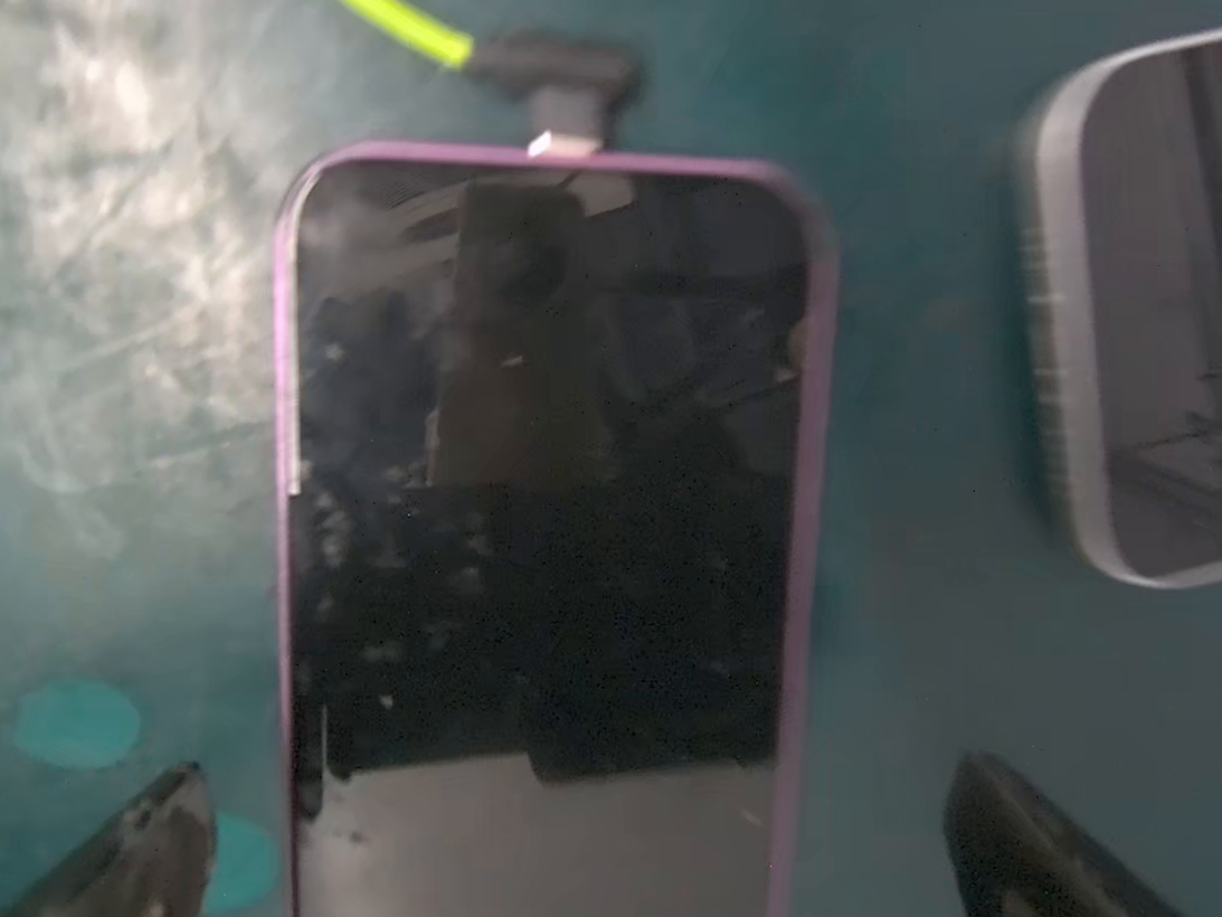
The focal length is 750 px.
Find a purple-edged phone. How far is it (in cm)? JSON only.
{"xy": [552, 348], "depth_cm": 10.8}
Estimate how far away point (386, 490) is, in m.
0.108
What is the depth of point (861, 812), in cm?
12.6
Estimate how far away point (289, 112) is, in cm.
10.3
